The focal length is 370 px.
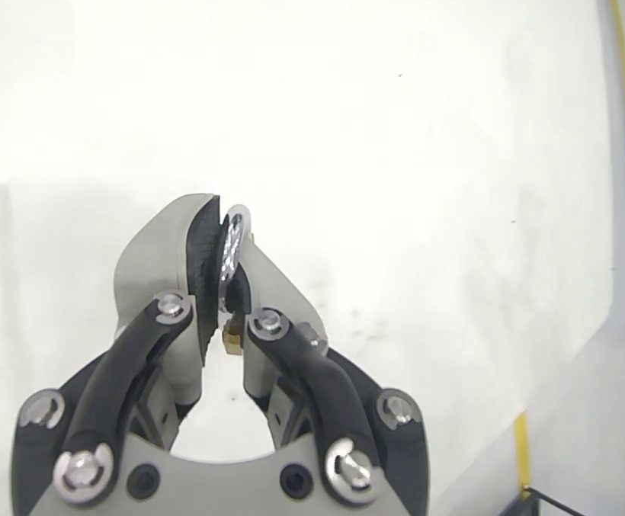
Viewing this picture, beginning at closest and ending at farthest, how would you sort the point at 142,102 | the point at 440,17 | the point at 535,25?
the point at 142,102 → the point at 440,17 → the point at 535,25

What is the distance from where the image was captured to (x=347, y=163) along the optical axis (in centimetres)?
23.6

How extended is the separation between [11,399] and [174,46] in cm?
18.0

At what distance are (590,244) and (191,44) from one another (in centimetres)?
50.8

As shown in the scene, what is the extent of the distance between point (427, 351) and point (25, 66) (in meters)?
0.318

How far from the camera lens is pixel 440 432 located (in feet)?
1.120

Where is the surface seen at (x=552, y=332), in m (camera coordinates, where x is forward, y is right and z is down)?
(0.453, 0.258, 0.080)

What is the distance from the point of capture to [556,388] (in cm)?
212.7

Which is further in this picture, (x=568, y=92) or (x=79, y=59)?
(x=568, y=92)

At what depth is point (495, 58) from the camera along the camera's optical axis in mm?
319

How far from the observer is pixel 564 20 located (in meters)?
0.388

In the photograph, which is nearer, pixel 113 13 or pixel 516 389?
pixel 113 13

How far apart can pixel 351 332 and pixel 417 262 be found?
0.076 m

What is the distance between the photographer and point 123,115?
14.9 cm

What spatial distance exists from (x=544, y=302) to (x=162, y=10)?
44.2 centimetres

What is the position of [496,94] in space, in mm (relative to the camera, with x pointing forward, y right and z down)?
(326, 152, -136)

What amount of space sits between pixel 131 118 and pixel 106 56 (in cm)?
2.9

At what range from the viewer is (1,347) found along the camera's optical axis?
132mm

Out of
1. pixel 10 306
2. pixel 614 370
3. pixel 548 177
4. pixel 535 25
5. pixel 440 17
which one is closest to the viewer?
pixel 10 306

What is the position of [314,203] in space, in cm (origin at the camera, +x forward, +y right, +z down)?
(22.4, 0.1, -3.3)

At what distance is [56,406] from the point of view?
0.065 metres

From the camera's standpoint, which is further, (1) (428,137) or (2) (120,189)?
(1) (428,137)

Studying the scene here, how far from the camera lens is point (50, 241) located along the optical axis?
0.453 ft
